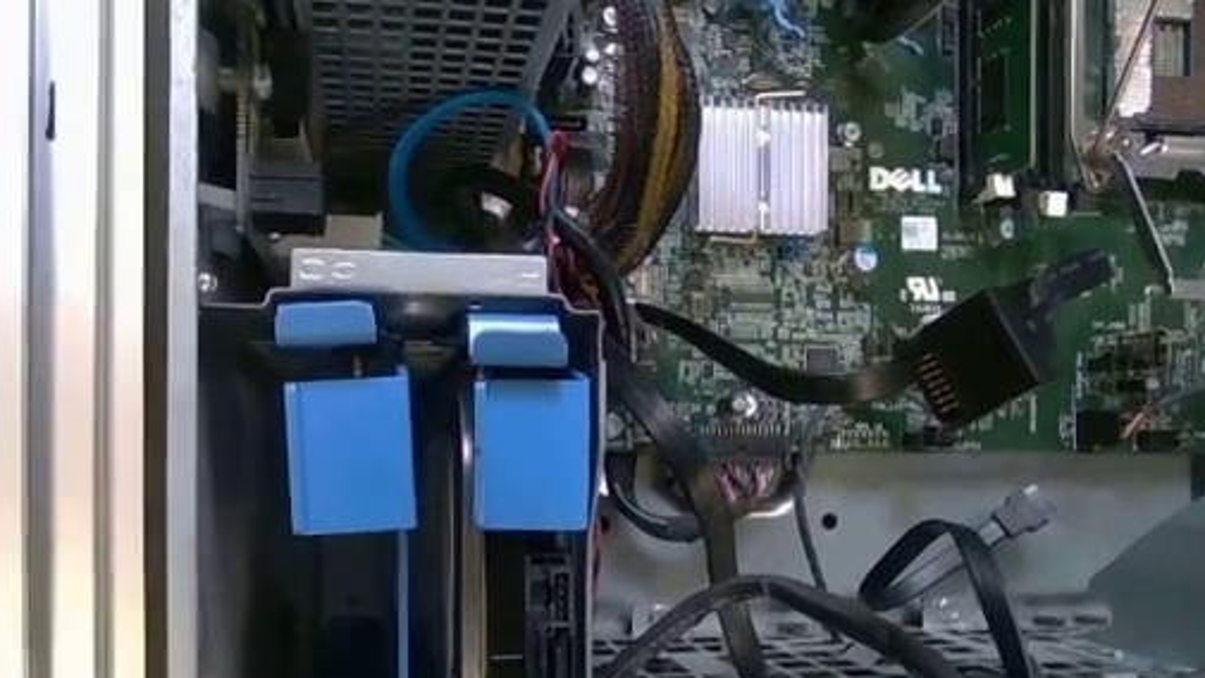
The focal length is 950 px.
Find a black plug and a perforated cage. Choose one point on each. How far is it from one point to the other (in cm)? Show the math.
Black plug: pixel (989, 349), depth ≈ 28.8 cm
Perforated cage: pixel (416, 22), depth ≈ 18.4 cm
Difference across the image ≈ 17.4 cm
Depth difference = 28.8 − 18.4 = 10.4 cm
Distance = √(difference across the image² + depth difference²) = √(17.4² + 10.4²) = 20.3 cm
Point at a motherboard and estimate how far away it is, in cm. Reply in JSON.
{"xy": [958, 153], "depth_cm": 31.8}
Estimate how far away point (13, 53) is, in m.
0.30
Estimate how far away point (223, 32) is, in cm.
16.9
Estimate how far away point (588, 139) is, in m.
0.29
